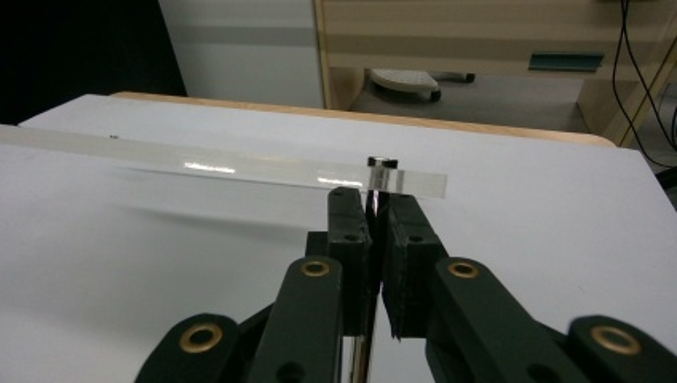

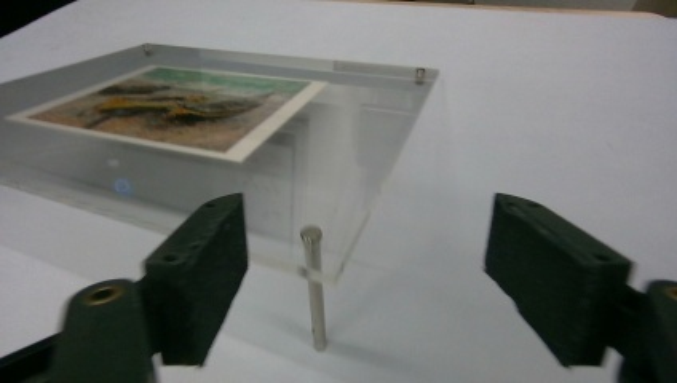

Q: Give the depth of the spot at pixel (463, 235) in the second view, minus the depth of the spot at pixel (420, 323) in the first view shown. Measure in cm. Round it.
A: 12 cm
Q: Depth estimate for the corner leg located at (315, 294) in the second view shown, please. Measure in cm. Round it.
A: Roughly 14 cm
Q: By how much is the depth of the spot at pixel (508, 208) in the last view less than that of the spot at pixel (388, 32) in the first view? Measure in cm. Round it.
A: 123 cm
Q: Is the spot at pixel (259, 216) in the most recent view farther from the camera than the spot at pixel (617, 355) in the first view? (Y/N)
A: Y
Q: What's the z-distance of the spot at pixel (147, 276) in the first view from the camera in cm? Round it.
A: Roughly 26 cm
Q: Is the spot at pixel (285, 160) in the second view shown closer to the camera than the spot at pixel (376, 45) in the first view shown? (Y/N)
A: Y
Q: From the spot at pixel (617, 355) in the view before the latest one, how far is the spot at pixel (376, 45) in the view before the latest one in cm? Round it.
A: Roughly 145 cm
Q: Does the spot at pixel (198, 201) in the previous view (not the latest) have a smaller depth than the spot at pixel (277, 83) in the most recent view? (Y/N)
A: N
